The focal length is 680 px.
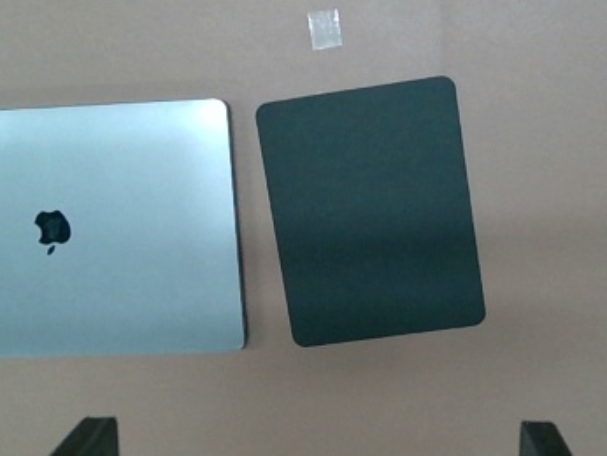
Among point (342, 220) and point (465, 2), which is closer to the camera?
point (465, 2)

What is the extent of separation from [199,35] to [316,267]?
212 millimetres

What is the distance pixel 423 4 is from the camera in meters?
0.521

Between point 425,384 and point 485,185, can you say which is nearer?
point 485,185

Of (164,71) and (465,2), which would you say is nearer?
(465,2)

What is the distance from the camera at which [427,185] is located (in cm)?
54.6

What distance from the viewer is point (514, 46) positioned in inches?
20.36

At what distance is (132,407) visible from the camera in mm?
621

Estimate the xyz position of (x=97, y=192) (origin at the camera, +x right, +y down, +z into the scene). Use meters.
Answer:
(-0.169, -0.031, 0.576)

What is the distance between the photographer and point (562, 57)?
0.513 m

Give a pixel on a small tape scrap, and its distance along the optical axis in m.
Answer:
[323, 28], 0.535 m

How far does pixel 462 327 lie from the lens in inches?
22.30

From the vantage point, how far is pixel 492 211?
0.545m

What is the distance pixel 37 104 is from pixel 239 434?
32.9 centimetres

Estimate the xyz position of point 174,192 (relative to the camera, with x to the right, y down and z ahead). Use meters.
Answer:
(-0.104, -0.030, 0.567)

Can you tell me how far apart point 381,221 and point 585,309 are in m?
0.184

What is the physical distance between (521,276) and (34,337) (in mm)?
417

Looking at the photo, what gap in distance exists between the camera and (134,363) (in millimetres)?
612
